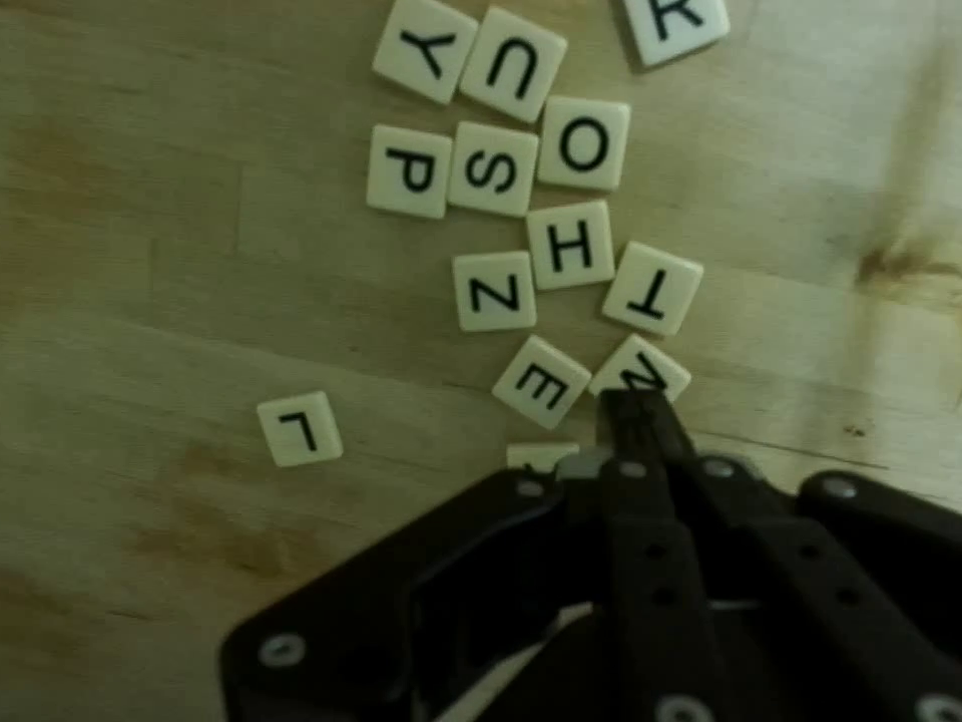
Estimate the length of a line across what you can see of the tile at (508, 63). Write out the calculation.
Physical size: about 1.9 cm
Edges: (473, 48), (553, 82)
Size in pixels = sqrt((553 - 473)^2 + (82 - 48)^2) = 87 px
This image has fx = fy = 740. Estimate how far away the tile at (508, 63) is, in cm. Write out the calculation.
Depth = focal length * physical size / size in pixels = 740 * 1.9 / 87 = 16.2 cm
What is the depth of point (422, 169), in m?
0.169
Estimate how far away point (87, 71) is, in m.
0.172
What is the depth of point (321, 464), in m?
0.201
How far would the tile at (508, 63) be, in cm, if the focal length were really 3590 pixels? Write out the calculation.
Depth = focal length * physical size / size in pixels = 3590 * 1.9 / 87 = 78.4 cm
